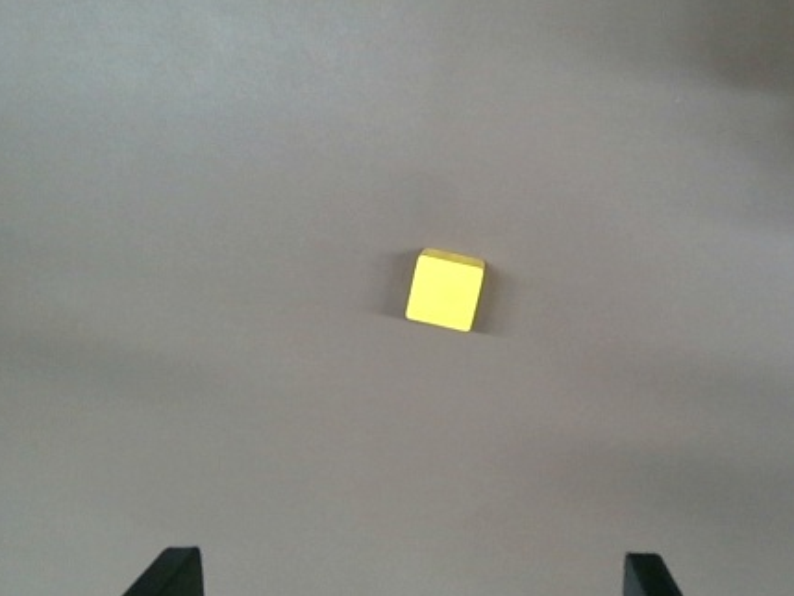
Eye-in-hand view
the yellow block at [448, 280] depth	52.5cm
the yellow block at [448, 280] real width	4.9cm
